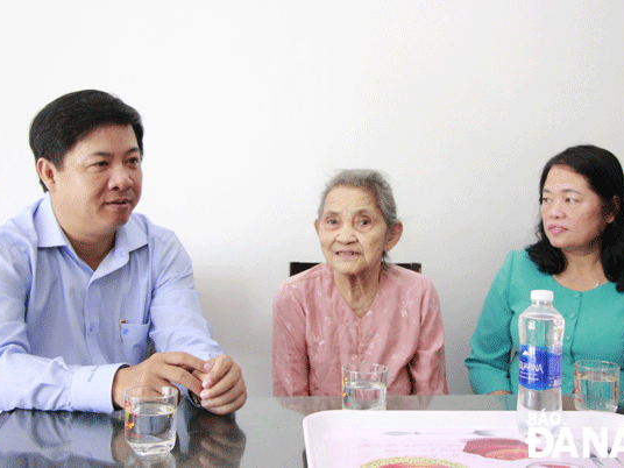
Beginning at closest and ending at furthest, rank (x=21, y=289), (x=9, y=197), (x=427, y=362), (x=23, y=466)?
(x=23, y=466) → (x=21, y=289) → (x=427, y=362) → (x=9, y=197)

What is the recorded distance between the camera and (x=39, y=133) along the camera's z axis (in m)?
1.49

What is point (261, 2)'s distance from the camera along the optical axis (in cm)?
206

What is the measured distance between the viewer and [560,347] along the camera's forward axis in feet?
3.17

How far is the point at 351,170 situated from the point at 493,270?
78 cm

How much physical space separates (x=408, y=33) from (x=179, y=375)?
1.51 metres

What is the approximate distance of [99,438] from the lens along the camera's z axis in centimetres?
100

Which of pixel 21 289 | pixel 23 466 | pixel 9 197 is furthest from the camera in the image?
pixel 9 197

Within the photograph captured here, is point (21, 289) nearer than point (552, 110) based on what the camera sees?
Yes

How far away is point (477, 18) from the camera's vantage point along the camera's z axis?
7.01ft

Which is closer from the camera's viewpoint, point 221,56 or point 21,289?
point 21,289

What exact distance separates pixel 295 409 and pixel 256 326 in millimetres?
1013

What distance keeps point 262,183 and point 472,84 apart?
84 centimetres

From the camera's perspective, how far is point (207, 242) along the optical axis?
2108 millimetres

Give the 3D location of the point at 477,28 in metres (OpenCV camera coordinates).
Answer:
(0.60, -0.74, 2.14)

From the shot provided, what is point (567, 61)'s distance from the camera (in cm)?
218

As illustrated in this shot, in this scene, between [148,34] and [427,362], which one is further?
[148,34]

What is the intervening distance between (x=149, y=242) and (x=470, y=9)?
1400 millimetres

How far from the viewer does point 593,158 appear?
1818 mm

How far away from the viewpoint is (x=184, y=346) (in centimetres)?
140

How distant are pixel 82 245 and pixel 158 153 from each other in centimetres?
59

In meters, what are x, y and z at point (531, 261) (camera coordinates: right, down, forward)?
(0.71, 0.09, 1.94)

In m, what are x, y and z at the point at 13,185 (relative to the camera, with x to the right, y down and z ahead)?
(-1.01, -0.16, 2.03)
